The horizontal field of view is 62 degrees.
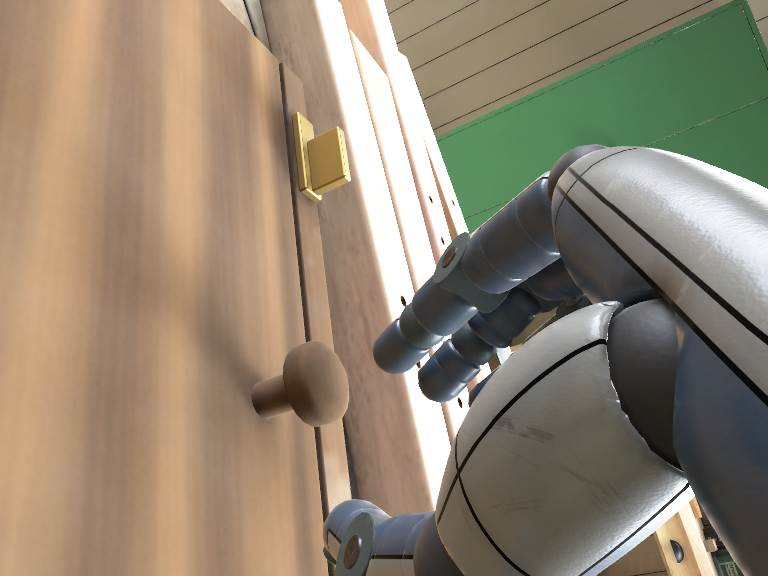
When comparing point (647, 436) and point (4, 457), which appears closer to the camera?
point (647, 436)

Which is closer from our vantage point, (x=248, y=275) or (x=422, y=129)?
(x=248, y=275)

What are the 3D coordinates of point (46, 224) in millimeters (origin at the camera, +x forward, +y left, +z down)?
(175, 93, -17)

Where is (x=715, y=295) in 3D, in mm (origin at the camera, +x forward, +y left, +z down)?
(72, -38, 1)

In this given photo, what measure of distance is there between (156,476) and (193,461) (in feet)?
0.051

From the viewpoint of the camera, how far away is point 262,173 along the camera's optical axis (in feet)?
0.956

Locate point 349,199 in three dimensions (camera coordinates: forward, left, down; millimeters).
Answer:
(672, 36, -93)

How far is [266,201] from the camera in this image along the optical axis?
0.938ft

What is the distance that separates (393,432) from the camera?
0.598 m

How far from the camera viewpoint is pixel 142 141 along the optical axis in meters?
0.223

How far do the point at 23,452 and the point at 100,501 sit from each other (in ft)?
0.079

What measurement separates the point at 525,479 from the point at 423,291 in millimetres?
90

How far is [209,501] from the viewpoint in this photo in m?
0.195

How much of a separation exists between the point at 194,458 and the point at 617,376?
15.0 cm

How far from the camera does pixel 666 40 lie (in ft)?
9.364

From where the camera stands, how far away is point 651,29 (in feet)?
10.803

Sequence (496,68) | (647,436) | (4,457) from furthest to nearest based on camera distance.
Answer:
(496,68) → (4,457) → (647,436)

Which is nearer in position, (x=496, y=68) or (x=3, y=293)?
(x=3, y=293)

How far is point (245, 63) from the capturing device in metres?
0.313

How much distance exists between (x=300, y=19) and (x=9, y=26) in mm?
607

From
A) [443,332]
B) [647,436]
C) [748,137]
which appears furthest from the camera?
[748,137]

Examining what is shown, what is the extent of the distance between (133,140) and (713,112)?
3078 mm

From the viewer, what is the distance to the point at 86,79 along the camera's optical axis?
8.20 inches
